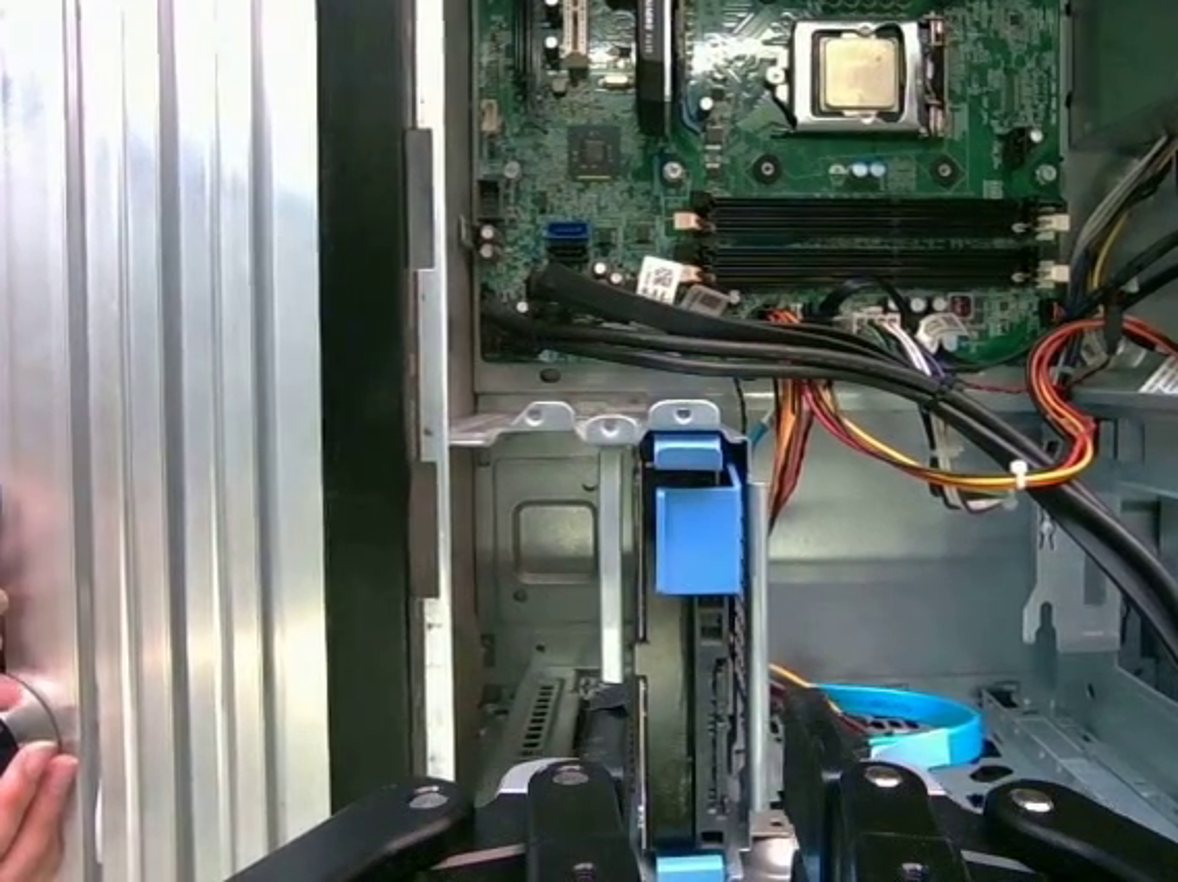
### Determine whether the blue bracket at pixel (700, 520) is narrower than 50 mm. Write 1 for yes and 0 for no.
1

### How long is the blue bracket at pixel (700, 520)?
39 mm.

